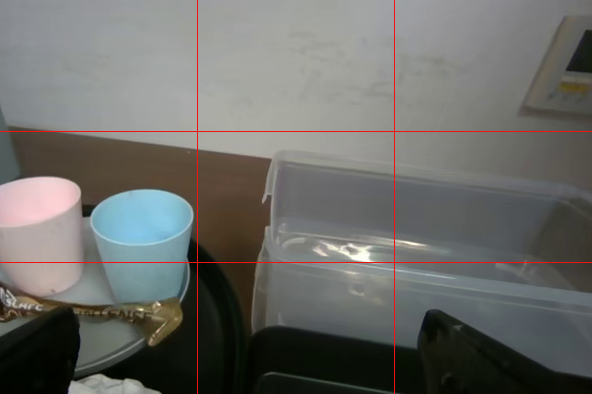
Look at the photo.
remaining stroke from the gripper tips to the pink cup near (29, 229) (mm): 148
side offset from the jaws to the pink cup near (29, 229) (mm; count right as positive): -157
